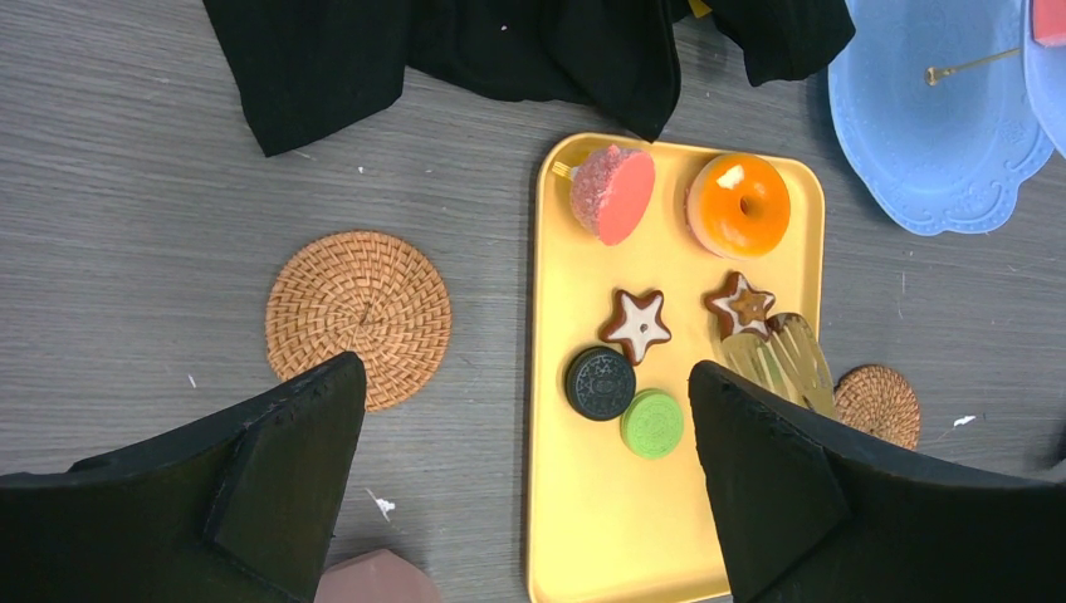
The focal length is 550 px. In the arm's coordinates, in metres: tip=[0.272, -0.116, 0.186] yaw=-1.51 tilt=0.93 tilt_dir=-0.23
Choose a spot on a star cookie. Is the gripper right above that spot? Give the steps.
Star cookie: pixel (634, 329)
Where the gripper would land: (420, 336)
Offset right in the picture ≈ 0.130 m
Offset up in the picture ≈ 0.002 m
Picture right, in the arm's axes = (cos(yaw), sin(yaw)) = (cos(-1.51), sin(-1.51)) = (0.061, -0.998)
Picture up, in the arm's axes = (-sin(yaw), cos(yaw)) = (0.998, 0.061)
Move = offset right · picture right + offset up · picture up = 0.130 · (0.061, -0.998) + 0.002 · (0.998, 0.061) = (0.010, -0.130) m
Goal = tip + move = (0.272, -0.116) + (0.010, -0.130) = (0.282, -0.246) m
Distance to move = √(0.010² + (-0.130)²) = 0.130 m
Lined up (within 0.02 m)? 0.130 ≥ 0.02, so no
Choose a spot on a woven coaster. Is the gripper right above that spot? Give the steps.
Woven coaster: pixel (357, 294)
Where the gripper would land: (420, 336)
Offset right in the picture ≈ -0.034 m
Offset up in the picture ≈ 0.023 m
Picture right, in the arm's axes = (cos(yaw), sin(yaw)) = (cos(-1.51), sin(-1.51)) = (0.061, -0.998)
Picture up, in the arm's axes = (-sin(yaw), cos(yaw)) = (0.998, 0.061)
Move = offset right · picture right + offset up · picture up = -0.034 · (0.061, -0.998) + 0.023 · (0.998, 0.061) = (0.021, 0.035) m
Goal = tip + move = (0.272, -0.116) + (0.021, 0.035) = (0.293, -0.081) m
Distance to move = √(0.021² + 0.035²) = 0.041 m
Lined up (within 0.02 m)? 0.041 ≥ 0.02, so no
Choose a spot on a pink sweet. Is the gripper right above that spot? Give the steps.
Pink sweet: pixel (612, 187)
Where the gripper would land: (420, 336)
Offset right in the picture ≈ 0.092 m
Offset up in the picture ≈ 0.080 m
Picture right, in the arm's axes = (cos(yaw), sin(yaw)) = (cos(-1.51), sin(-1.51)) = (0.061, -0.998)
Picture up, in the arm's axes = (-sin(yaw), cos(yaw)) = (0.998, 0.061)
Move = offset right · picture right + offset up · picture up = 0.092 · (0.061, -0.998) + 0.080 · (0.998, 0.061) = (0.085, -0.087) m
Goal = tip + move = (0.272, -0.116) + (0.085, -0.087) = (0.357, -0.203) m
Distance to move = √(0.085² + (-0.087)²) = 0.122 m
Lined up (within 0.02 m)? 0.122 ≥ 0.02, so no
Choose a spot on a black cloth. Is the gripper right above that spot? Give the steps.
Black cloth: pixel (319, 53)
Where the gripper would land: (420, 336)
Offset right in the picture ≈ -0.054 m
Offset up in the picture ≈ 0.138 m
Picture right, in the arm's axes = (cos(yaw), sin(yaw)) = (cos(-1.51), sin(-1.51)) = (0.061, -0.998)
Picture up, in the arm's axes = (-sin(yaw), cos(yaw)) = (0.998, 0.061)
Move = offset right · picture right + offset up · picture up = -0.054 · (0.061, -0.998) + 0.138 · (0.998, 0.061) = (0.134, 0.062) m
Goal = tip + move = (0.272, -0.116) + (0.134, 0.062) = (0.406, -0.054) m
Distance to move = √(0.134² + 0.062²) = 0.148 m
Lined up (within 0.02 m)? 0.148 ≥ 0.02, so no
